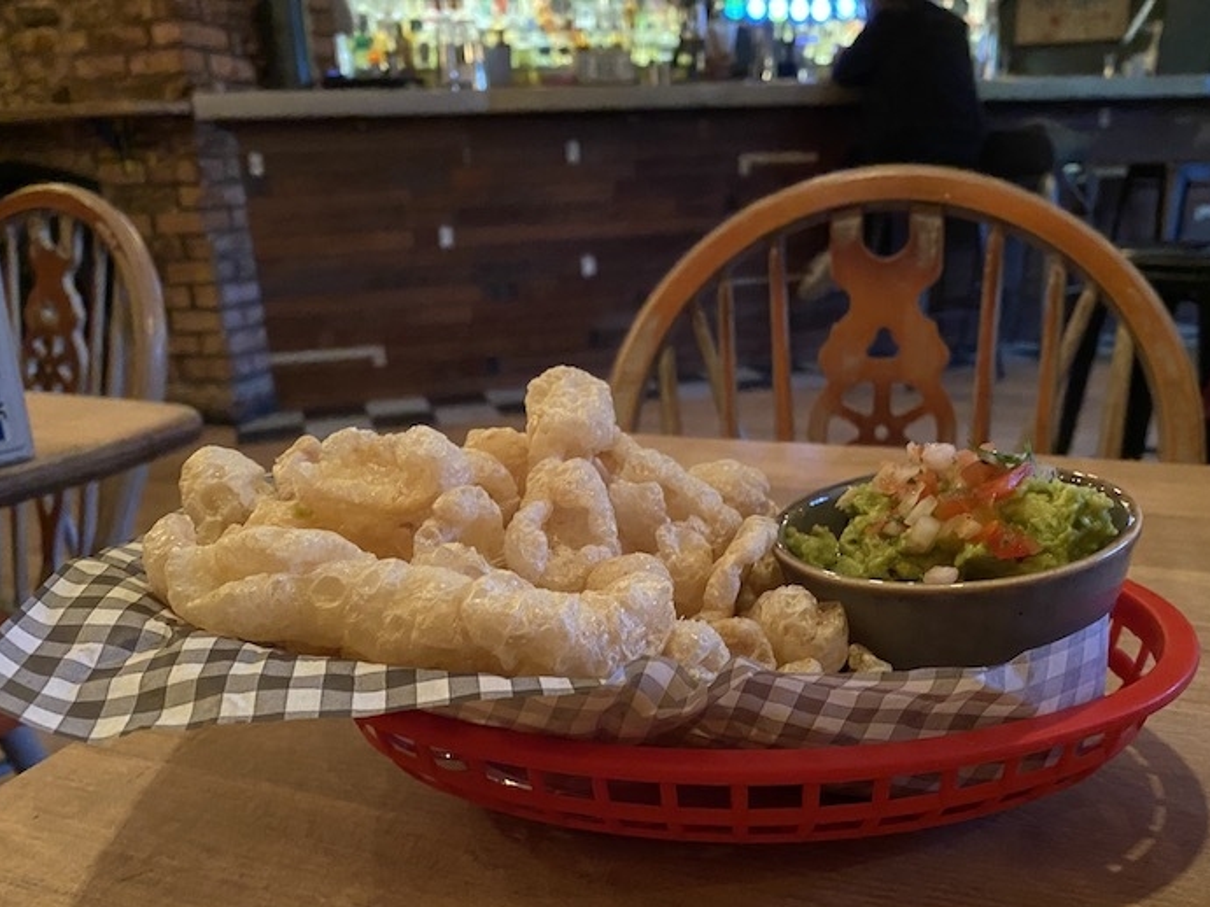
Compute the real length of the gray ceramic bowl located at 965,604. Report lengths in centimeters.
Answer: I'd guess 10.0 centimetres.
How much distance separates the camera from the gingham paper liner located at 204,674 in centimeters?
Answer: Approximately 47.7 centimetres.
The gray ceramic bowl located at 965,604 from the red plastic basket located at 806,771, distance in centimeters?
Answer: Estimated: 7.6 centimetres.
